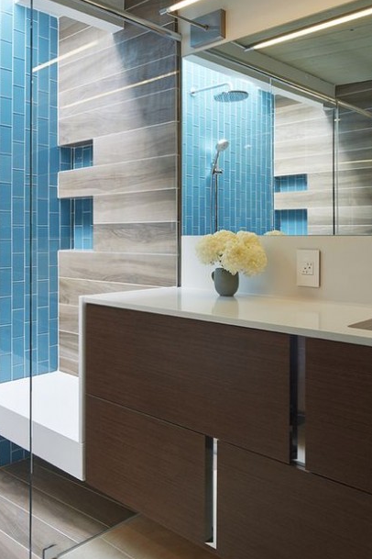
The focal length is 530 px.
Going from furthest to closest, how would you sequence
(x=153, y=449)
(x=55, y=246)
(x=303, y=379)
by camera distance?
(x=55, y=246) > (x=153, y=449) > (x=303, y=379)

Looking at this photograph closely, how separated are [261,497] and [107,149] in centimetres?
158

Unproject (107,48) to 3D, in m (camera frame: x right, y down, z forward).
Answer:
(-0.35, -1.03, 2.32)

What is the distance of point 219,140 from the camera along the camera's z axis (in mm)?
2222

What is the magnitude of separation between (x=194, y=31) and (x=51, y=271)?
1188mm

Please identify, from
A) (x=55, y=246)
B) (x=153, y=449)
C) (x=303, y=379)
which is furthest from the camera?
(x=55, y=246)

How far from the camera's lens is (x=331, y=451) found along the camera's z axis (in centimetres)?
132

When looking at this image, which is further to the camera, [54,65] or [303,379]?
[54,65]

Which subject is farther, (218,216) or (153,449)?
(218,216)

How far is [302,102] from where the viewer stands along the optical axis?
76.8 inches

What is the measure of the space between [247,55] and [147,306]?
1.11m

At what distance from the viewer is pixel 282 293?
2027 millimetres

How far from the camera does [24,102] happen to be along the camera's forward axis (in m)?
2.42

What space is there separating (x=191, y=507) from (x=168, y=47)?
184cm

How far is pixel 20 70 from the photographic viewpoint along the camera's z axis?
2.40 meters

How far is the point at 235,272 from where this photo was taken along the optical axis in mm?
1951

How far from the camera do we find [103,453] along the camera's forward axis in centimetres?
193

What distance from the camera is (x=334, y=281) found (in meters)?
1.90

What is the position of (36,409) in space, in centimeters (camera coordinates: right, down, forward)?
(-58, 50, 206)

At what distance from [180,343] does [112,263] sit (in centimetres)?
91

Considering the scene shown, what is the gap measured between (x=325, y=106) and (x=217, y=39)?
0.60m

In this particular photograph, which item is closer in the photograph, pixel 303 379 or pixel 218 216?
pixel 303 379

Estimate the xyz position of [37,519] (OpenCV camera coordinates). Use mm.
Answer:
(-586, 938, 2126)
